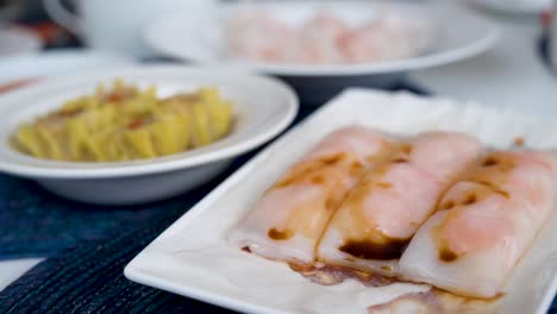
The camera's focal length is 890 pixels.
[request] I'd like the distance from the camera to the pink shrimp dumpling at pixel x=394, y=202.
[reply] 367 millimeters
